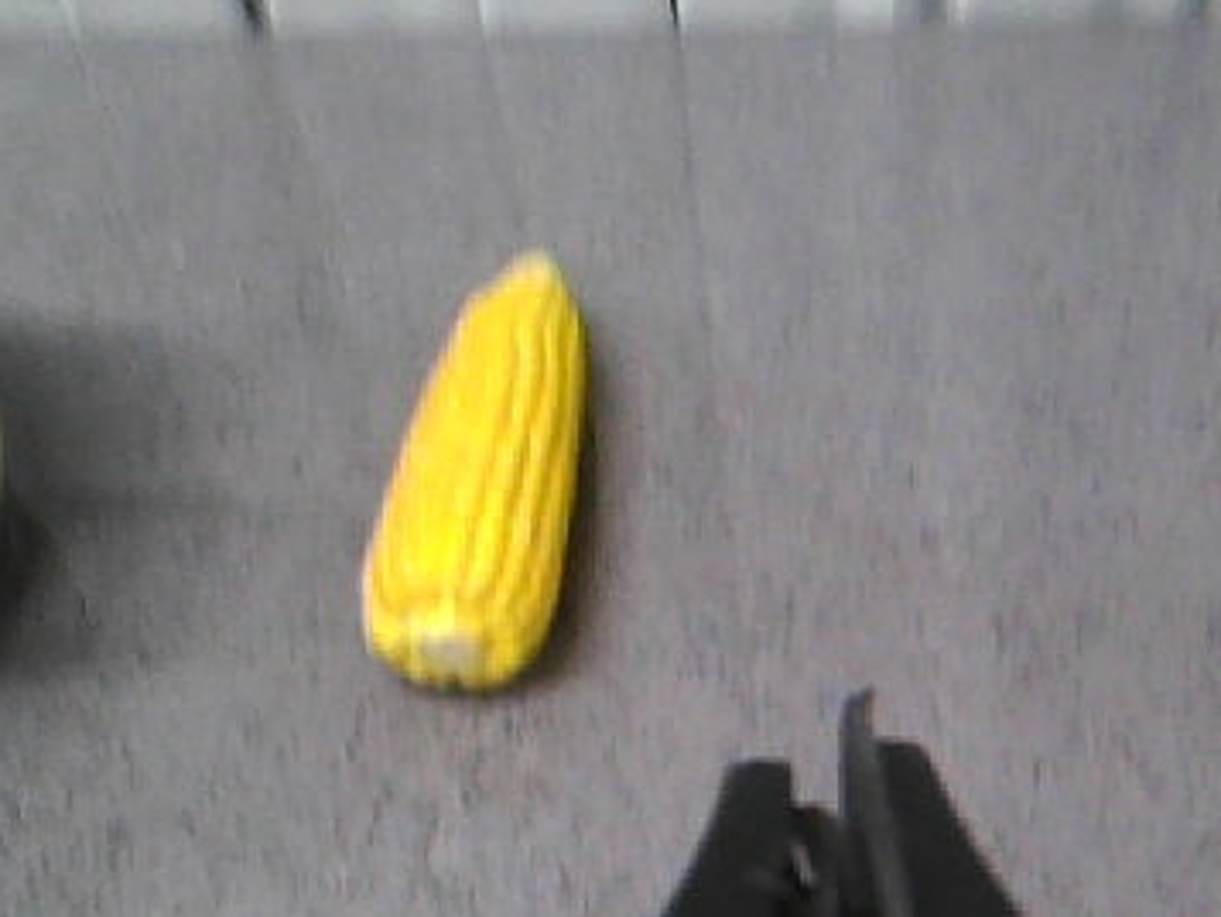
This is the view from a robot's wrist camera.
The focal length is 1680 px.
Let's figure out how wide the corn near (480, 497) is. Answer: I'd say 4.8 centimetres.
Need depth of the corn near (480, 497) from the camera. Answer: It's 44.8 centimetres away.
